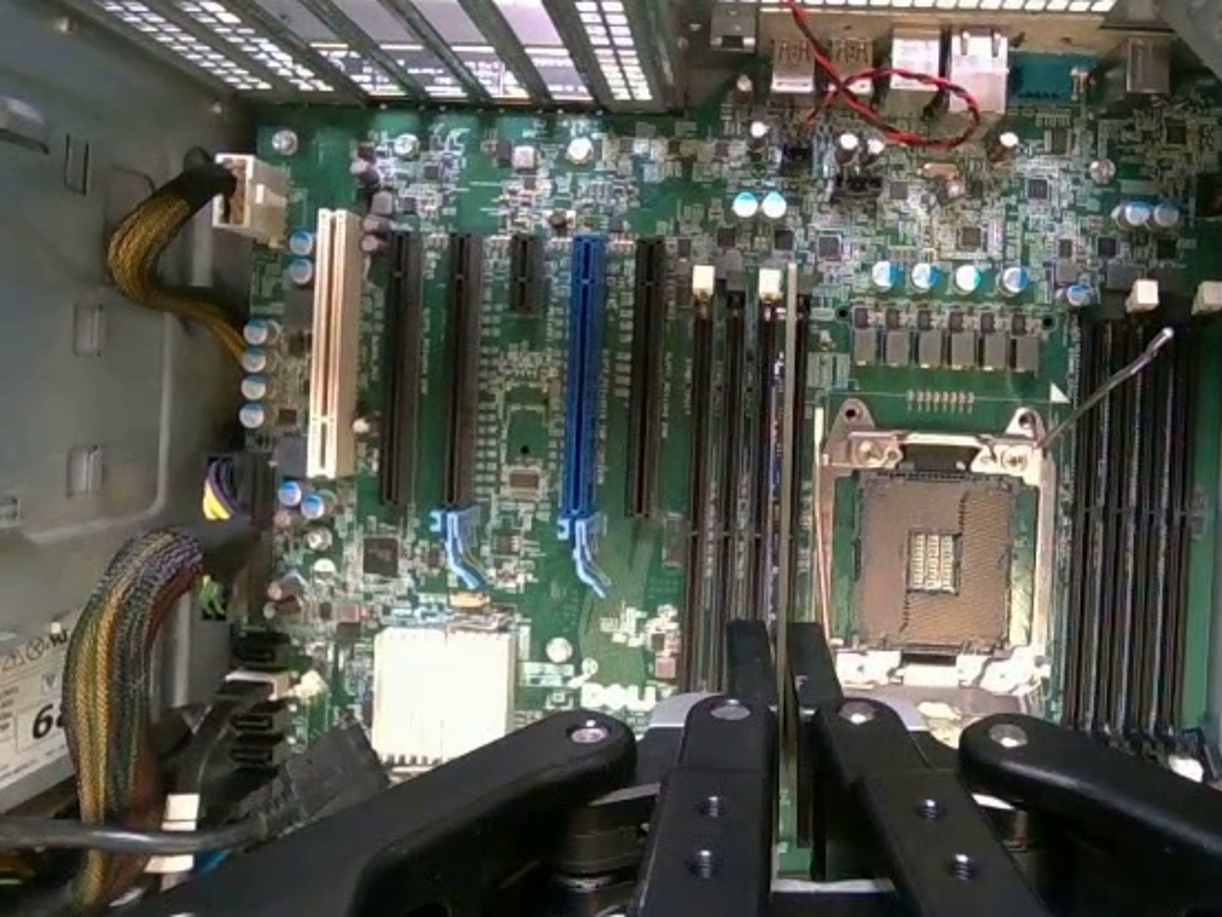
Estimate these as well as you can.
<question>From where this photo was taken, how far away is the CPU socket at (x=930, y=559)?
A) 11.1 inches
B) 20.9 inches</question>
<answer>A)</answer>
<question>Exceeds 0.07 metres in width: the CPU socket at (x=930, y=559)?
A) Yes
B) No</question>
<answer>B)</answer>
